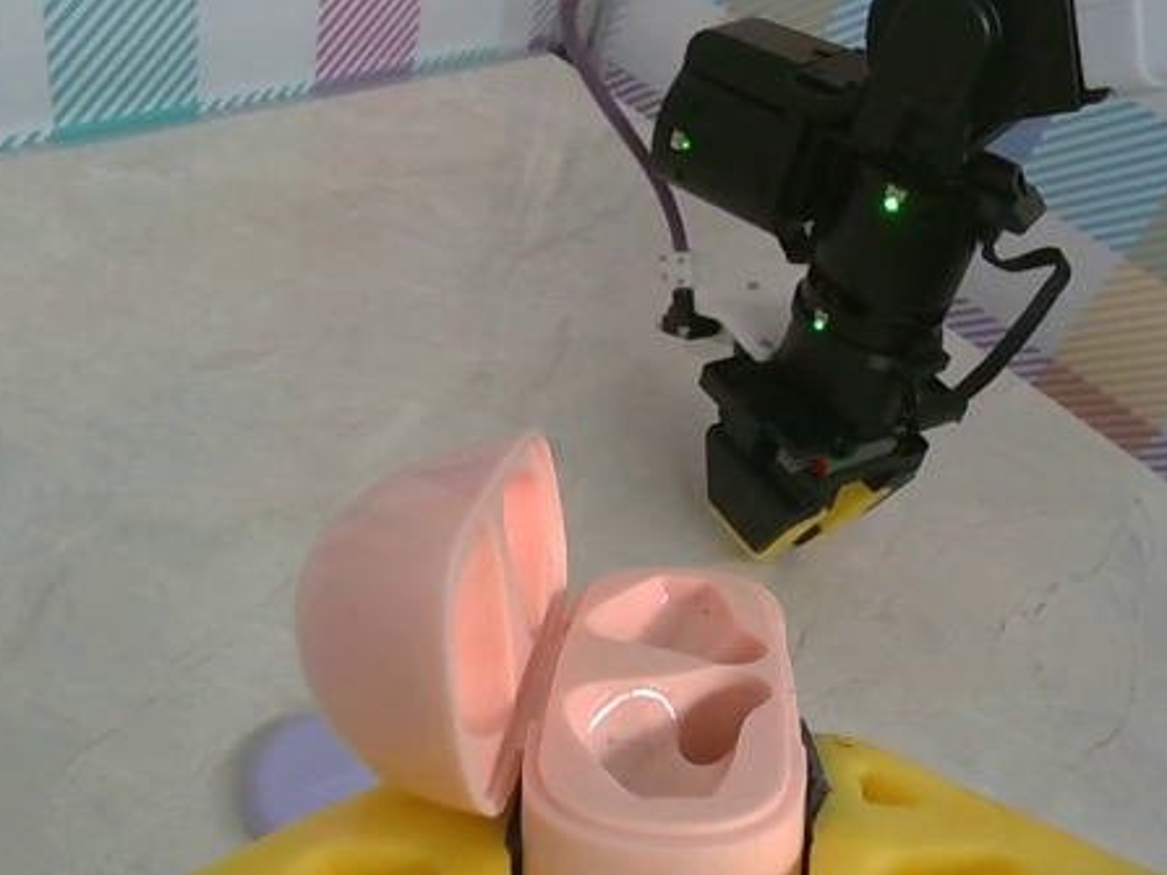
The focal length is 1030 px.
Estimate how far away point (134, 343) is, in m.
0.46
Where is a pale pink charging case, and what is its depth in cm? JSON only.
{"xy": [638, 709], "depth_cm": 7.9}
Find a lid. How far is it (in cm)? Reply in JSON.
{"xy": [437, 583], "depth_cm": 6.9}
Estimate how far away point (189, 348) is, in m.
0.47
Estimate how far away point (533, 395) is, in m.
0.52
